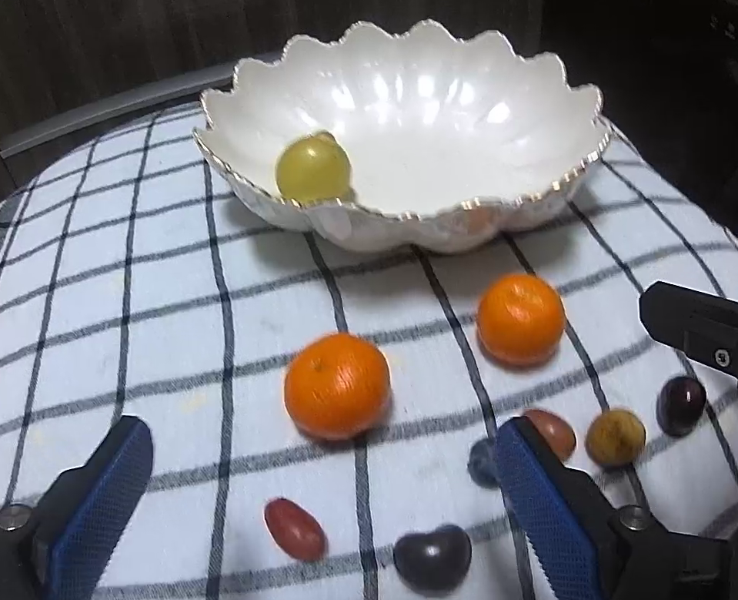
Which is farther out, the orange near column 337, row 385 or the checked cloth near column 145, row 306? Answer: the checked cloth
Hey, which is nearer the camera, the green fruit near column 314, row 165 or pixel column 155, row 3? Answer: the green fruit near column 314, row 165
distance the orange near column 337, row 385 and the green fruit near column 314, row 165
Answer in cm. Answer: 14.7 centimeters
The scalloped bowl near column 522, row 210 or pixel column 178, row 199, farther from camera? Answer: pixel column 178, row 199
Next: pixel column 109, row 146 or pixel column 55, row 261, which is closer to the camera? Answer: pixel column 55, row 261
